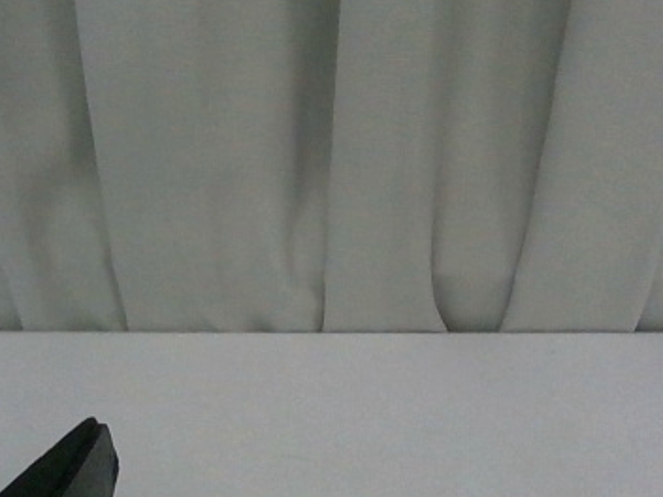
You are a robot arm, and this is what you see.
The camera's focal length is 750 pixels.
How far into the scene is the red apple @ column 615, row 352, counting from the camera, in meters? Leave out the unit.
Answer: not in the image
Depth of the bare table @ column 324, row 492 from the viewer, in meters? Leave out the unit.
Answer: 0.419
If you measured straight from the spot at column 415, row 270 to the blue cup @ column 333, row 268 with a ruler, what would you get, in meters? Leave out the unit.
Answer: blue cup not visible
Please report the distance between the lens and the spot at column 78, row 98. In meters, please. Leave out the unit.
Answer: 0.442
